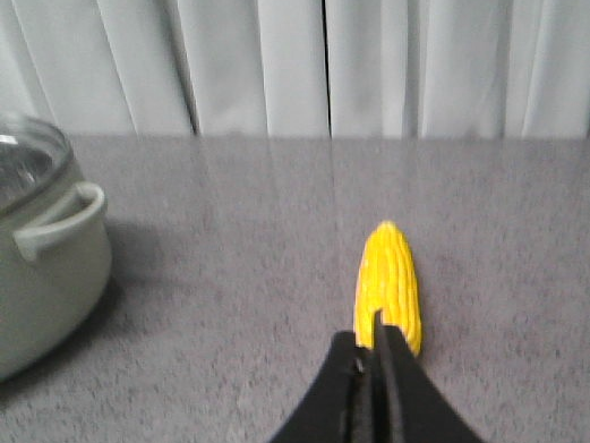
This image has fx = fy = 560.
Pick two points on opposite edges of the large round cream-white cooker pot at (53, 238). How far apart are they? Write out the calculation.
Physical size ≈ 17.3 cm
Edge pixels: (55, 129), (55, 343)
Apparent size = 343 - 129 = 214 px
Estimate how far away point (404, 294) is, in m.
0.433
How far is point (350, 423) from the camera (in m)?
0.080
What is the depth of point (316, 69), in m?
0.739
